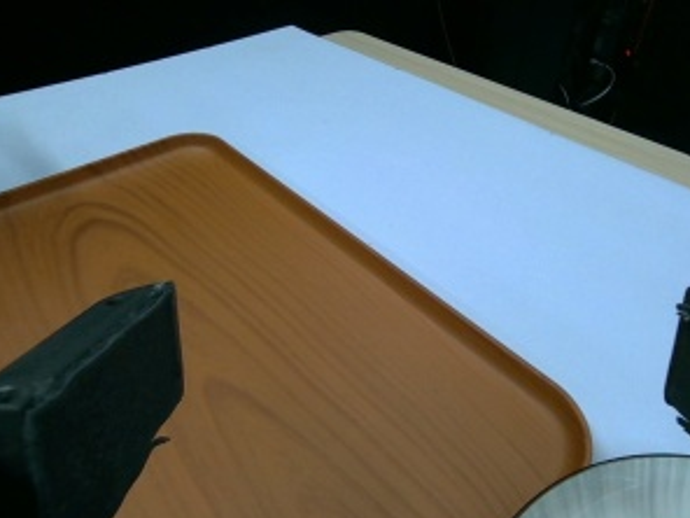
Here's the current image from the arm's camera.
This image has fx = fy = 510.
Based on this photo, what's the distance between the point at 572,281 and the point at 441,339? Give it in centimeters. Just the number.

9.6

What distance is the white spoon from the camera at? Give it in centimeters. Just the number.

no white spoon in this image

